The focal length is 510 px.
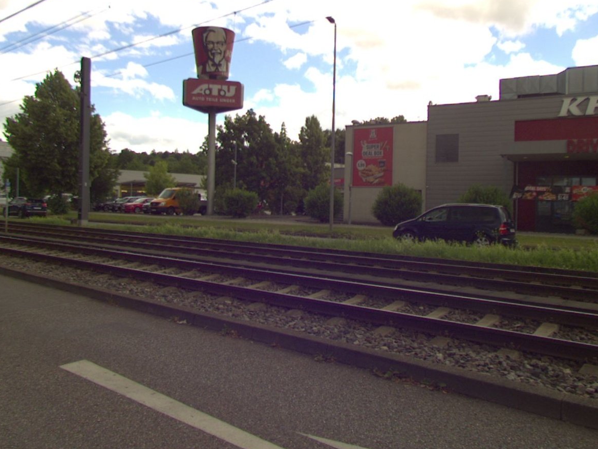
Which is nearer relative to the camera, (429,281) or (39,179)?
(429,281)

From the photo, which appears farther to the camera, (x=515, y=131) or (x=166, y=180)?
(x=166, y=180)

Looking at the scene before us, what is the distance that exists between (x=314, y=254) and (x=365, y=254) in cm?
162

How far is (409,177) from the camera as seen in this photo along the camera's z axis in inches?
1351

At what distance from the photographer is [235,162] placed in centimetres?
3755

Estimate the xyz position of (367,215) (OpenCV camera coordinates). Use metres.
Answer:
(4.82, -0.62, 35.85)

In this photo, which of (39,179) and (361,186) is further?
(39,179)

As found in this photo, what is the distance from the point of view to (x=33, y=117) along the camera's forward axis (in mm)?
42524

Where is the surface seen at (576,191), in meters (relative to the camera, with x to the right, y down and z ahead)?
(13.52, -1.57, 24.99)

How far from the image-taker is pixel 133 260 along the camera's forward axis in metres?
11.7

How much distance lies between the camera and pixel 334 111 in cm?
2502

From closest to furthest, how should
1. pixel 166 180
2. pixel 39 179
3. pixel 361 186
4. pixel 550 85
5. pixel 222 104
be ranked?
pixel 550 85
pixel 361 186
pixel 222 104
pixel 39 179
pixel 166 180

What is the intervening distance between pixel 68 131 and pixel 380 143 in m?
24.6

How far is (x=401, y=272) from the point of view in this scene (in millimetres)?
11108

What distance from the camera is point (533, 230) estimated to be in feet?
53.6

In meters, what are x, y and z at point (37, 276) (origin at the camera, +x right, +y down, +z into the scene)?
(-4.84, 0.92, 9.45)

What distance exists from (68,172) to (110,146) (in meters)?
12.7

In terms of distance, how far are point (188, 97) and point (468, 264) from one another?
3164 centimetres

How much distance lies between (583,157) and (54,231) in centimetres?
2608

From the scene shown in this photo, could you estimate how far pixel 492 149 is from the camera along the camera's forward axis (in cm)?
3151

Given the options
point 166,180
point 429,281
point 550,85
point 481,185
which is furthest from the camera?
point 166,180

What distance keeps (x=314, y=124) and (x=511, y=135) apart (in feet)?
80.2

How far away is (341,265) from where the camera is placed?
40.3 feet
